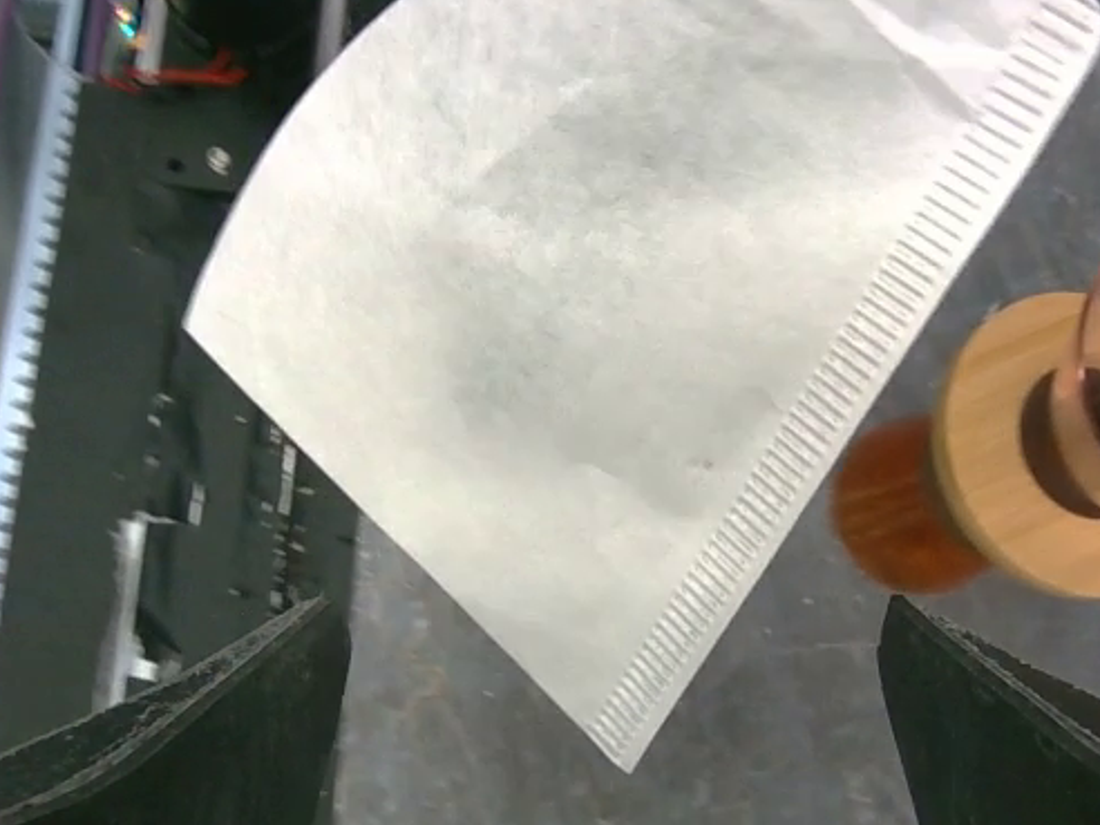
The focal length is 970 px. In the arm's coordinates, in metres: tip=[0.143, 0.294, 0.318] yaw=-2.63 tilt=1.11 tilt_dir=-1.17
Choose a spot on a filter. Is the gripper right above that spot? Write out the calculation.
Filter: pixel (620, 307)
Where the gripper would land: (611, 623)
Error right in the picture ≈ -0.005 m
Error up in the picture ≈ 0.038 m
Picture right, in the arm's axes = (cos(yaw), sin(yaw)) = (cos(-2.63), sin(-2.63)) = (-0.872, -0.490)
Picture up, in the arm's axes = (-sin(yaw), cos(yaw)) = (0.490, -0.872)
Move = error right × picture right + error up × picture up = -0.005 × (-0.872, -0.490) + 0.038 × (0.490, -0.872) = (0.023, -0.031) m
Target = tip + move = (0.143, 0.294) + (0.023, -0.031) = (0.166, 0.263) m
Distance to move = √(0.023² + (-0.031)²) = 0.039 m
Lined up (within 0.02 m)? 0.039 ≥ 0.02, so no
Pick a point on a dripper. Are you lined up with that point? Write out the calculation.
Dripper: pixel (1076, 446)
Where the gripper would land: (611, 623)
Error right in the picture ≈ 0.181 m
Error up in the picture ≈ 0.071 m
Picture right, in the arm's axes = (cos(yaw), sin(yaw)) = (cos(-2.63), sin(-2.63)) = (-0.872, -0.490)
Picture up, in the arm's axes = (-sin(yaw), cos(yaw)) = (0.490, -0.872)
Move = error right × picture right + error up × picture up = 0.181 × (-0.872, -0.490) + 0.071 × (0.490, -0.872) = (-0.123, -0.151) m
Target = tip + move = (0.143, 0.294) + (-0.123, -0.151) = (0.020, 0.143) m
Distance to move = √((-0.123)² + (-0.151)²) = 0.195 m
Lined up (within 0.02 m)? 0.195 ≥ 0.02, so no
